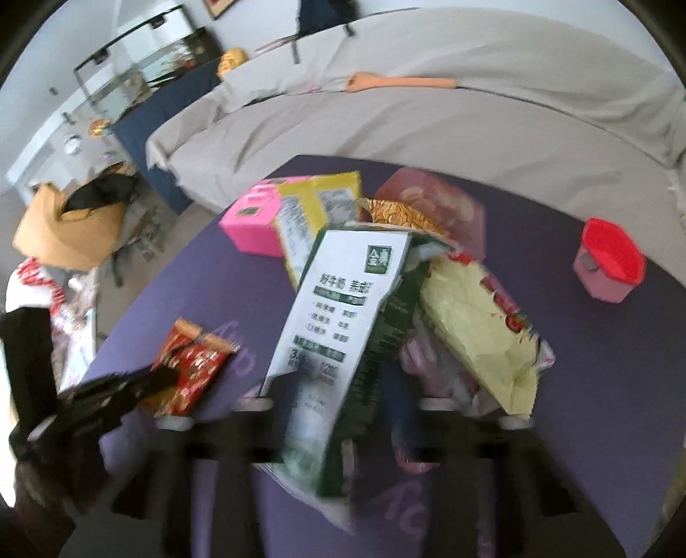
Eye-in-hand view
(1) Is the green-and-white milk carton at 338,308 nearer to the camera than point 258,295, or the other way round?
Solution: the green-and-white milk carton at 338,308
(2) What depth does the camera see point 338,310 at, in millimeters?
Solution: 125 mm
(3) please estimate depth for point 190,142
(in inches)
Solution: 44.5 in
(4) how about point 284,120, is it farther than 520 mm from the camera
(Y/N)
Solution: Y
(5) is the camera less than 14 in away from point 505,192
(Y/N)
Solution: Y
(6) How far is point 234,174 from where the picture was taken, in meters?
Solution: 0.661 m
